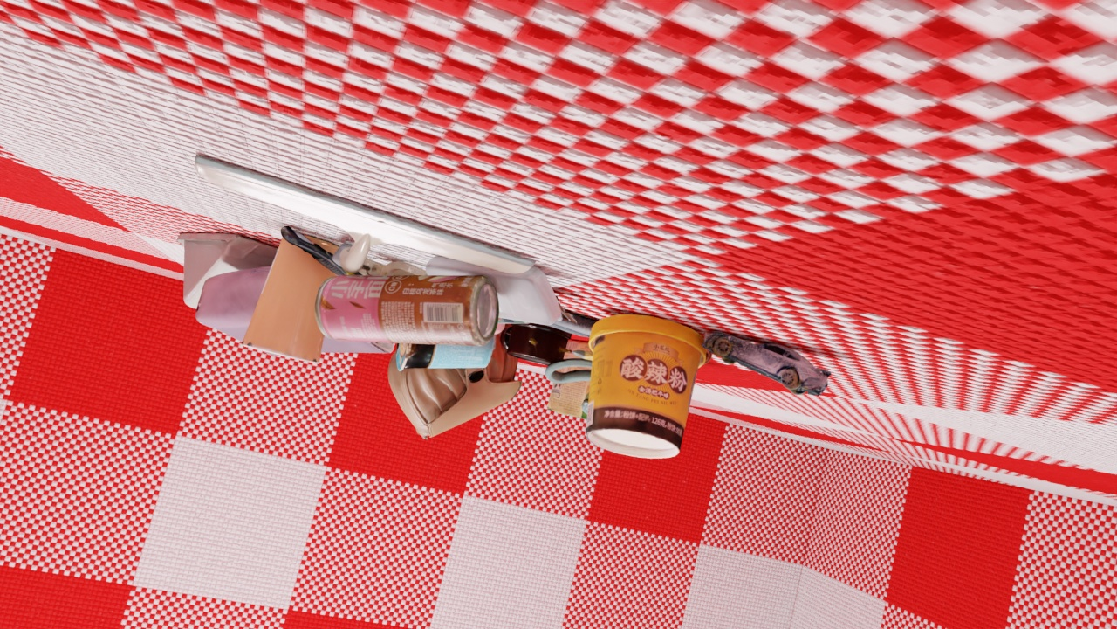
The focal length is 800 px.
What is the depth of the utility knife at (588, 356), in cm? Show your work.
Edges: (567, 360), (712, 355)
Real size across the line of sight ≈ 17.1 cm
Size in the image = √((712 − 567)² + (360 − 355)²) = 145 px
Depth = focal length × real size / size in the image = 800 × 17.1 / 145 = 94.3 cm
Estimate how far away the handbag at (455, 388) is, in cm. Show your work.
Edges: (391, 389), (518, 362)
Real size across the line of sight ≈ 19.3 cm
Size in the image = √((518 − 391)² + (389 − 362)²) = 130 px
Depth = focal length × real size / size in the image = 800 × 19.3 / 130 = 118.8 cm
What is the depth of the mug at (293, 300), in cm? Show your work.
Edges: (307, 253), (269, 352)
Real size across the line of sight ≈ 10.9 cm
Size in the image = √((307 − 269)² + (352 − 253)²) = 106 px
Depth = focal length × real size / size in the image = 800 × 10.9 / 106 = 82.3 cm
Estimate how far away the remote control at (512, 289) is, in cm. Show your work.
Edges: (427, 273), (551, 286)
Real size across the line of sight ≈ 10.8 cm
Size in the image = √((551 − 427)² + (286 − 273)²) = 125 px
Depth = focal length × real size / size in the image = 800 × 10.8 / 125 = 69.1 cm
